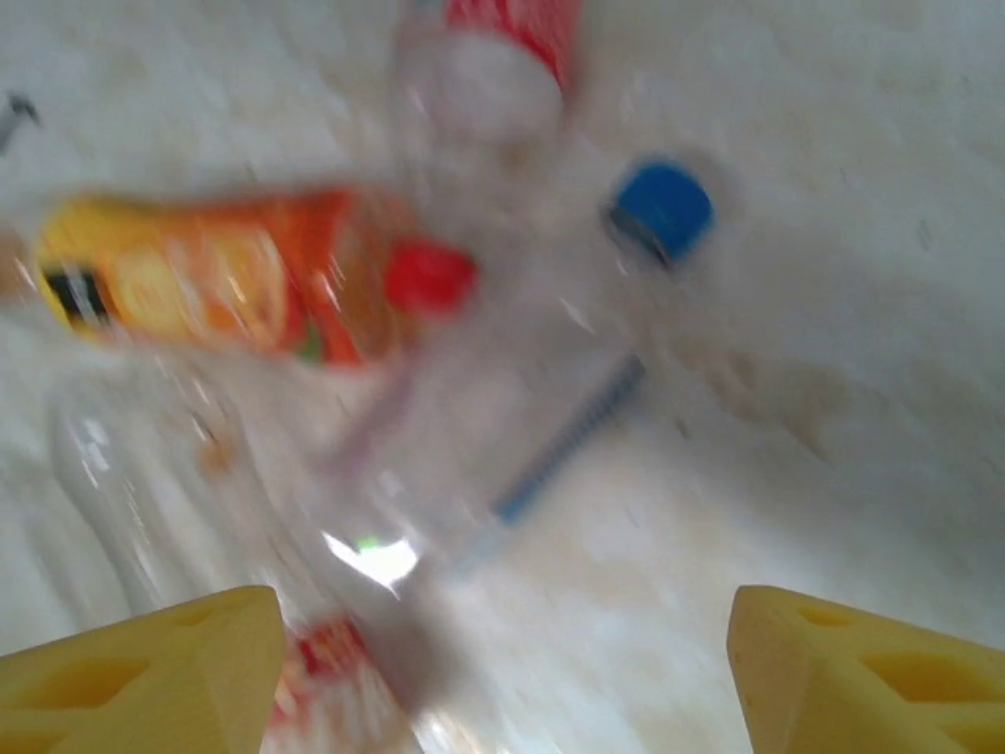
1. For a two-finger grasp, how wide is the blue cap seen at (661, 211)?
2.8 centimetres
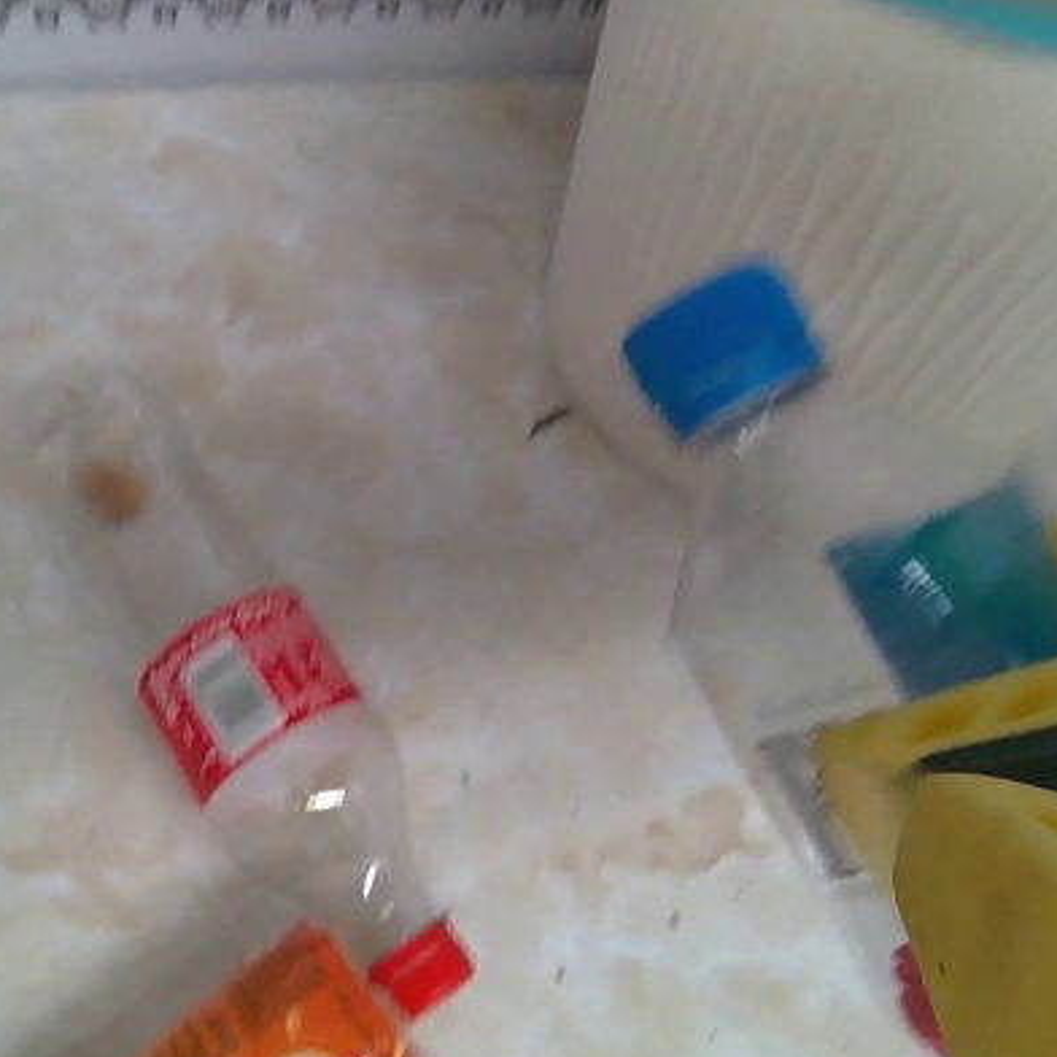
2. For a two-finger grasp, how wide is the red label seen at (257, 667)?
5.8 centimetres
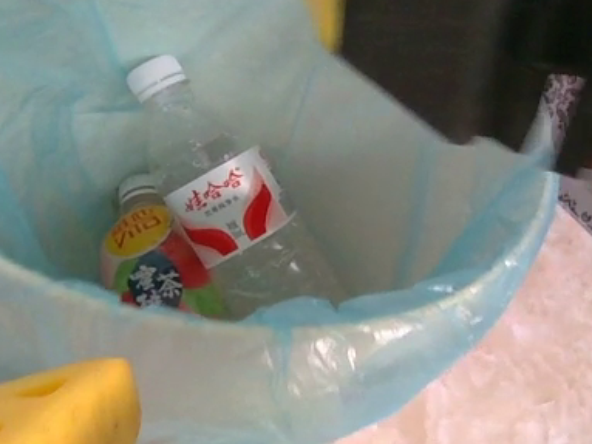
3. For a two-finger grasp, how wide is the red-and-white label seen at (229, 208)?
5.9 centimetres
